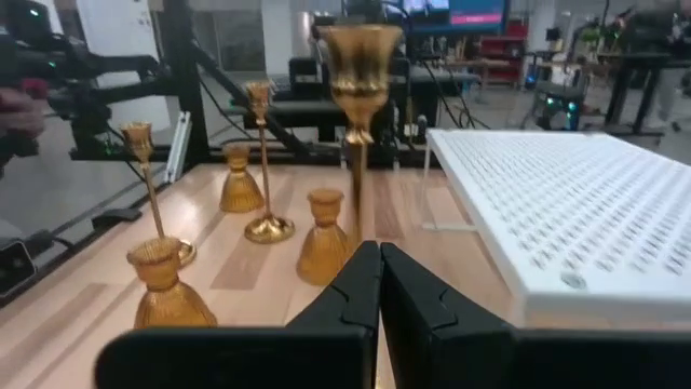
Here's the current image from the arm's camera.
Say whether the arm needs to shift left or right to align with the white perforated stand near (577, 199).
Right.
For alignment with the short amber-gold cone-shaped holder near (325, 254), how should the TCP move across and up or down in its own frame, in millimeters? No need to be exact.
Move the gripper 33 mm left and 132 mm down.
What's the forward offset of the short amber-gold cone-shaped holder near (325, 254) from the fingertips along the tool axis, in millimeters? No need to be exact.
Something like 232 mm.
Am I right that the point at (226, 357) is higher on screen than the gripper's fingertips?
No.
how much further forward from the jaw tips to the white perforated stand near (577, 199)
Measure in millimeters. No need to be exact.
Around 137 mm to go.
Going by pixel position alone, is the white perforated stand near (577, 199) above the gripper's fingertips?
Yes.
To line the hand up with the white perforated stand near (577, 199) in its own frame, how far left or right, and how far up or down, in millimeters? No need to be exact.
The alignment correction needed for the white perforated stand near (577, 199) in the gripper's own frame is 153 mm right and 33 mm down.
